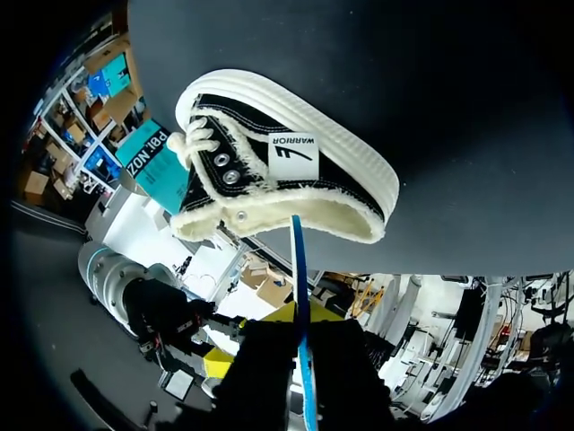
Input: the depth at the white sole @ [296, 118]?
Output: approx. 125 mm
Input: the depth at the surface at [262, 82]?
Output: approx. 122 mm
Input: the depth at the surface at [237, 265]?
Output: approx. 1494 mm
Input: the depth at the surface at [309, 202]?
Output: approx. 172 mm
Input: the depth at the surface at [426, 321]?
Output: approx. 2680 mm
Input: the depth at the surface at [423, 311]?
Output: approx. 2420 mm
